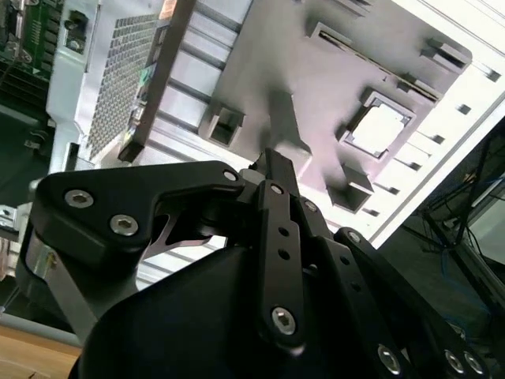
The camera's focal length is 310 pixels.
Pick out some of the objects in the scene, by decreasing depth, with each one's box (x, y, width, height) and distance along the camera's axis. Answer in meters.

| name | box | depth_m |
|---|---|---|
| gray square chip holder | [211, 0, 261, 212] | 0.322 |
| green circuit board | [0, 0, 64, 81] | 0.289 |
| perforated metal server chassis | [47, 0, 117, 172] | 0.188 |

